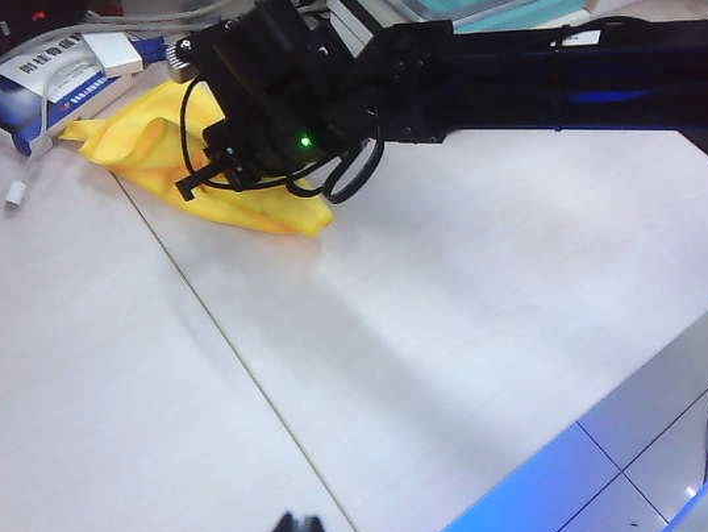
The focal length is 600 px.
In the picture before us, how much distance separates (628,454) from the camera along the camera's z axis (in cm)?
133.3

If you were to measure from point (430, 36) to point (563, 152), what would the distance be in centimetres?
38.7

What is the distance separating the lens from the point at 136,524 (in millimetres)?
403

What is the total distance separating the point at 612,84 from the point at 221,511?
367mm

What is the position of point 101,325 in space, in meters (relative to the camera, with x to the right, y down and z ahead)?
(-0.203, 0.048, 0.483)

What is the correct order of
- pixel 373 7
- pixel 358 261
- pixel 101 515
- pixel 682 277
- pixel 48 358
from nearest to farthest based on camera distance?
pixel 101 515 < pixel 48 358 < pixel 358 261 < pixel 682 277 < pixel 373 7

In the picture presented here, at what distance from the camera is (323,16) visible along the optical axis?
2.538 feet

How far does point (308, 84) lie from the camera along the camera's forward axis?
1.322 feet

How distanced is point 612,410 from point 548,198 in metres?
0.93

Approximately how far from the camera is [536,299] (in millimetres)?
575

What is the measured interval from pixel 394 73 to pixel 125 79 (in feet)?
1.22

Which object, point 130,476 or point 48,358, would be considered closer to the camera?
point 130,476

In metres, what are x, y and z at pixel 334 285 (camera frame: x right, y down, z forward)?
(-0.017, 0.018, 0.544)

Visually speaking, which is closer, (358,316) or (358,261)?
(358,316)

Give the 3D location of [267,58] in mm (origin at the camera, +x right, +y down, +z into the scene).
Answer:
(-56, -135, 395)

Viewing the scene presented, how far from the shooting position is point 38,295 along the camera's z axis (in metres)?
0.49

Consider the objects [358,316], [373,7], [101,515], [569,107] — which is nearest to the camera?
[569,107]

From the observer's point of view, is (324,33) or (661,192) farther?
(661,192)

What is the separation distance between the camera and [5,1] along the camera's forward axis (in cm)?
58.1

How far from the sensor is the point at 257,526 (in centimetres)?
41.5

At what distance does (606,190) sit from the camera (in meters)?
0.68

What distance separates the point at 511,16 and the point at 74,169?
49.2 centimetres

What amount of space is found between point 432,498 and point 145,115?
1.338 ft
